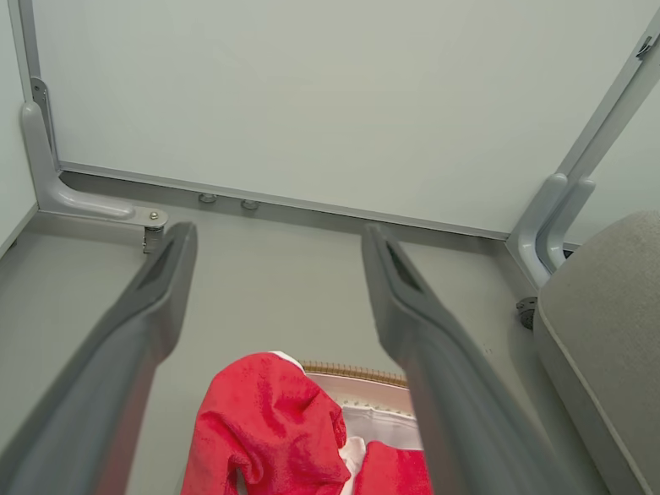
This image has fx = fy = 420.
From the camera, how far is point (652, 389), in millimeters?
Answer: 523 mm or so.
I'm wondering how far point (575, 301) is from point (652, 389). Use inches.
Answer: It's about 5.9 in.
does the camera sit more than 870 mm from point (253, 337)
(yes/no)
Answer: No.
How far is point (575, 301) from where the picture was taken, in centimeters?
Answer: Looks like 64.5 cm.
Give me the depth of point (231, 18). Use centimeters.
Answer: Its depth is about 57.9 cm.
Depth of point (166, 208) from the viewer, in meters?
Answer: The depth is 0.806 m.
